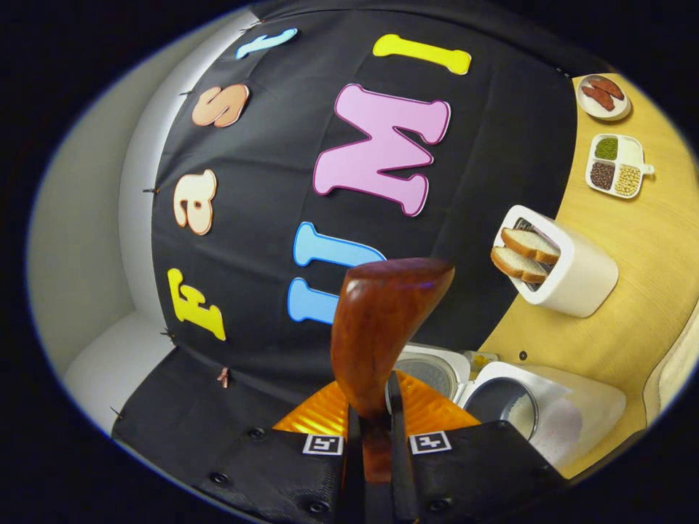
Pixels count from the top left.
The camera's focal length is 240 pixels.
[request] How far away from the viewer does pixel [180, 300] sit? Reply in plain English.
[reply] In this image, the depth of pixel [180, 300] is roughly 0.826 metres.
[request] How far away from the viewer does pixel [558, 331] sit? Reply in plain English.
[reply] In this image, the depth of pixel [558, 331] is roughly 0.313 metres.
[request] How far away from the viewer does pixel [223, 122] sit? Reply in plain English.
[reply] In this image, the depth of pixel [223, 122] is roughly 0.552 metres.
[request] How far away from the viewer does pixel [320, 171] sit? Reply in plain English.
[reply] In this image, the depth of pixel [320, 171] is roughly 0.561 metres.
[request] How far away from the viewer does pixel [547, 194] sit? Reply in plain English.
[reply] In this image, the depth of pixel [547, 194] is roughly 0.438 metres.
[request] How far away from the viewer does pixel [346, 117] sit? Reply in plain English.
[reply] In this image, the depth of pixel [346, 117] is roughly 0.488 metres.
